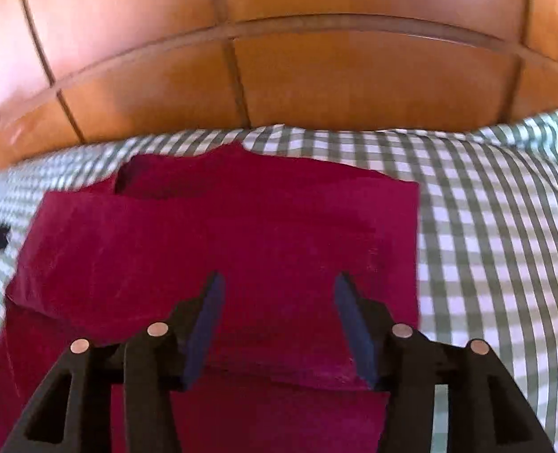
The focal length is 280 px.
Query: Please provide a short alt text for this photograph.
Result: Dark gripper fingers above dark red fabric on a checked cloth
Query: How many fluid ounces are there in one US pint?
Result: There are 16 US fluid ounces in one US pint.
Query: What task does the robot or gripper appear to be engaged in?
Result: Handling or folding cloth
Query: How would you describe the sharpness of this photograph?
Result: The image is somewhat soft and lacks fine detail.
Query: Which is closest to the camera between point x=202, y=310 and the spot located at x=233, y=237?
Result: point x=202, y=310
